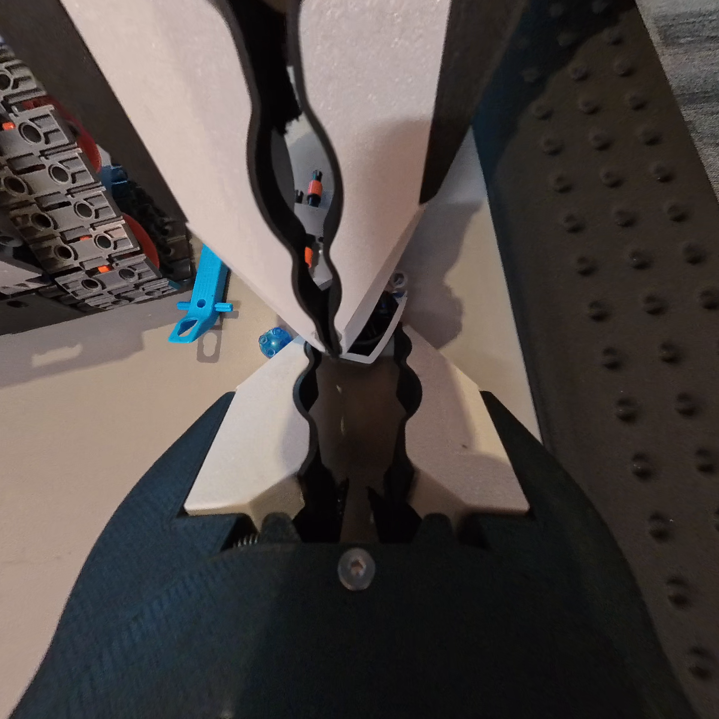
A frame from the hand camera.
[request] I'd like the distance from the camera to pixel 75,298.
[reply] 13.2 cm
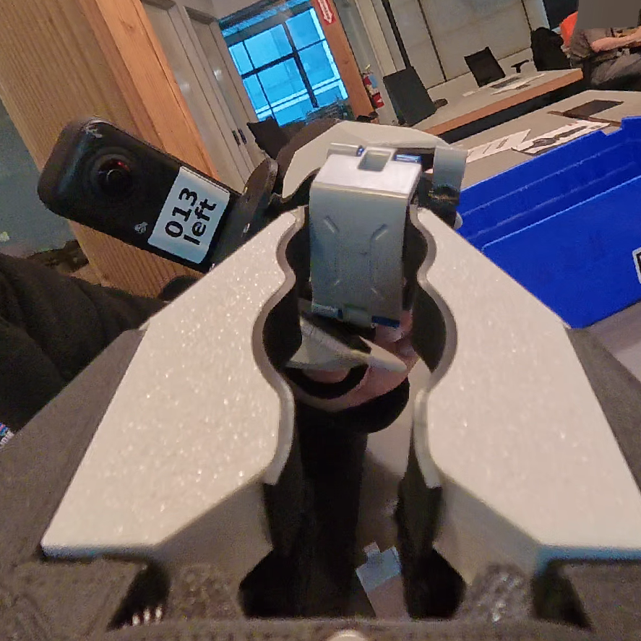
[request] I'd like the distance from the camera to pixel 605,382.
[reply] 8.3 cm
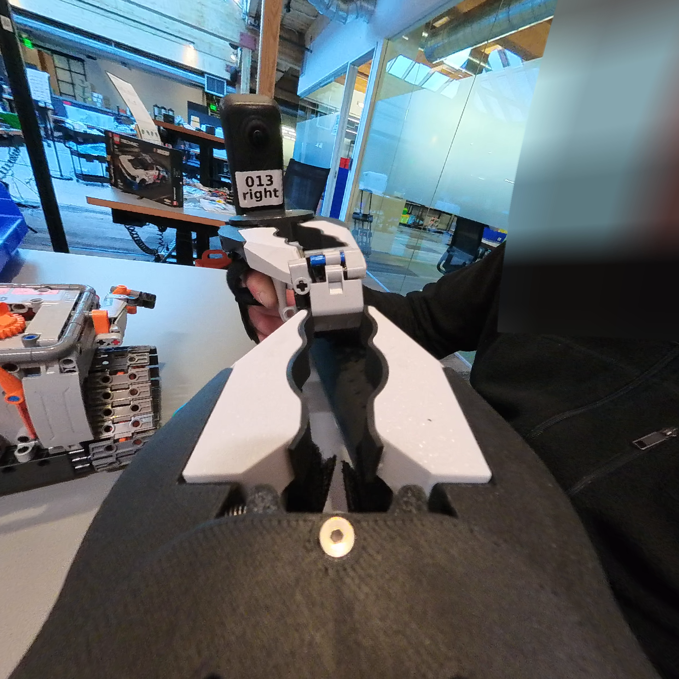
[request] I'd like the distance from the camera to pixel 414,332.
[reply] 45.6 cm
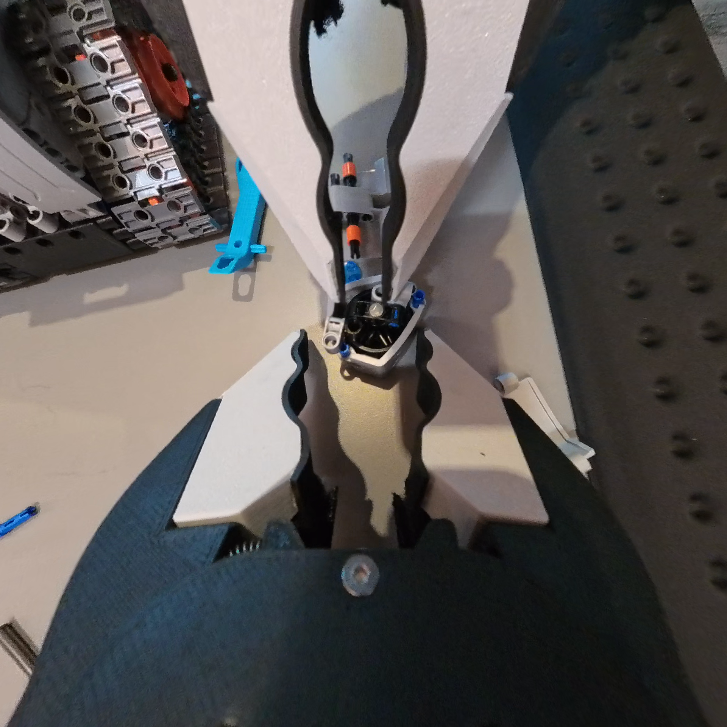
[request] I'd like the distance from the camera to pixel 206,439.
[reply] 7.8 cm
